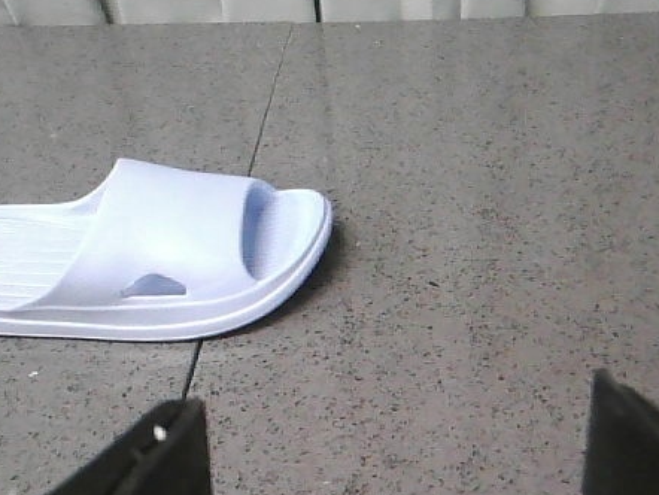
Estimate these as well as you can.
**Compute the depth of the point at (27, 456) in camera coordinates.**
About 13.7 in from the camera.

**Estimate the camera's range to the point at (242, 58).**
The depth is 25.4 in.

**Need the farther of the point at (125, 112) and the point at (649, 191) from the camera.**
It would be the point at (125, 112).

**Can you see whether the point at (609, 30) or the point at (385, 360) is farther from the camera?**
The point at (609, 30) is farther.

**What is the Euclidean distance between the point at (27, 456) and the point at (609, 30)?**
My estimate is 22.1 in.

**How far back from the lens is the point at (415, 285)?**
Approximately 16.2 in.

**Measure how far the point at (125, 112) and the point at (385, 360) are from each other.**
It's about 12.9 in.

